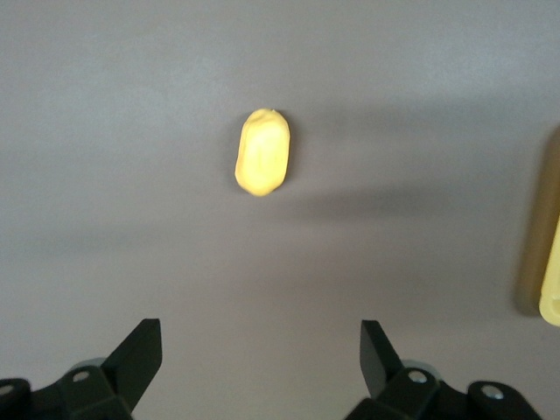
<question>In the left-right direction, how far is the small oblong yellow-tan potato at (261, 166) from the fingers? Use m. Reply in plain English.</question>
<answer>Something like 0.012 meters to the left.</answer>
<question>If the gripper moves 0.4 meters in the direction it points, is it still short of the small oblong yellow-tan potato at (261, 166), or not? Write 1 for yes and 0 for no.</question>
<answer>0</answer>
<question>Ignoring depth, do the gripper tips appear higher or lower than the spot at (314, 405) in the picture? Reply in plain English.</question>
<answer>In the picture, the gripper tips appear higher than the spot at (314, 405).</answer>
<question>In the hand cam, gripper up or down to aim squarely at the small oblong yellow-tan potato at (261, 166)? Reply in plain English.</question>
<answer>The gripper should go up.</answer>
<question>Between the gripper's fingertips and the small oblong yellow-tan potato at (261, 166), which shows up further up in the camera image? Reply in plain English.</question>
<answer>The small oblong yellow-tan potato at (261, 166) is further up in the camera image.</answer>
